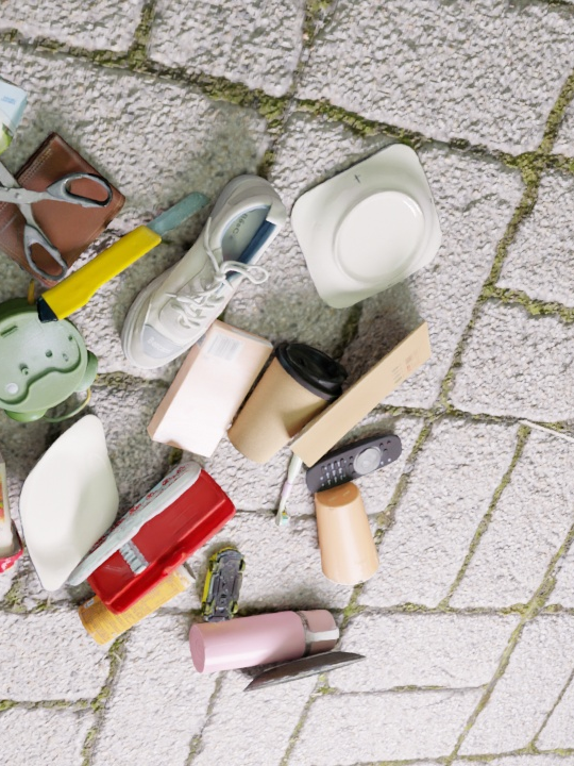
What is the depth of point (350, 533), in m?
1.24
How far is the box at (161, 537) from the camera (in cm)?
115.0
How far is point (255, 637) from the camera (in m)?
1.29
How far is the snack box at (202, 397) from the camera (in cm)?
112.3
